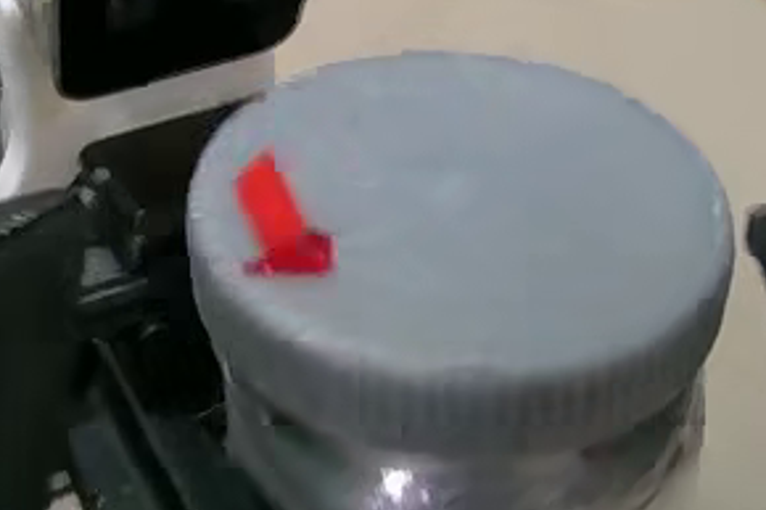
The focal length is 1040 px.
If x were measured leftward from the right edge, which of the grey lid and the image centre would have the higher x, the object or the centre? The centre
If the wrist turned the camera toward the grey lid, would it be turning right or left? Right
